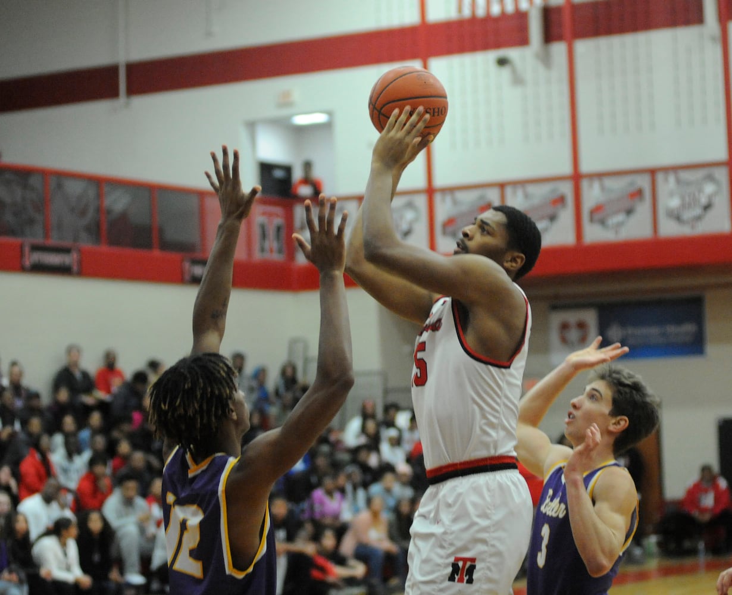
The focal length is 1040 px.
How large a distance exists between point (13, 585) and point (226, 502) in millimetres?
7162

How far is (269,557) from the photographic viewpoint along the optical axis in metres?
2.86

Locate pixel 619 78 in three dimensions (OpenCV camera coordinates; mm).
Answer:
(4540, -3912, 18609)

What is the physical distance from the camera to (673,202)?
16.2 m

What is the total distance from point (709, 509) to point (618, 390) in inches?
496

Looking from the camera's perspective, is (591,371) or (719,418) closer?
(591,371)

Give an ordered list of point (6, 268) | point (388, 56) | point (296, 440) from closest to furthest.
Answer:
point (296, 440), point (6, 268), point (388, 56)

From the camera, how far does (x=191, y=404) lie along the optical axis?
2.83 m

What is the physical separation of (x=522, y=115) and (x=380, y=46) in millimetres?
3137

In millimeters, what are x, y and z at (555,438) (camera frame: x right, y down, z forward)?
(3333, 2486, 18297)

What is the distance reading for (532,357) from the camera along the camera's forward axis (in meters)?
18.3

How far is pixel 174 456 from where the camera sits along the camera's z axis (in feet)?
9.93

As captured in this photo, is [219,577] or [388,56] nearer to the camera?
[219,577]

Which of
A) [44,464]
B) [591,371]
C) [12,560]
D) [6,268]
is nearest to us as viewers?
[591,371]

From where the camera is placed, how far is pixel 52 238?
1546 centimetres

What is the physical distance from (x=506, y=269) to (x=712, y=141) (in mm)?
15579

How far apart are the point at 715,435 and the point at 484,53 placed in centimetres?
795

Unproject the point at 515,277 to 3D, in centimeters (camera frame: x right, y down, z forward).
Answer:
(55, -7, 385)

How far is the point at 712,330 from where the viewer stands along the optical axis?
17484 mm

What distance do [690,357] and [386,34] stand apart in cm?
827

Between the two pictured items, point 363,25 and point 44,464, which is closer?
point 44,464

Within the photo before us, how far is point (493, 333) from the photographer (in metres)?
3.55

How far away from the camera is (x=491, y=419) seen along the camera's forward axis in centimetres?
358
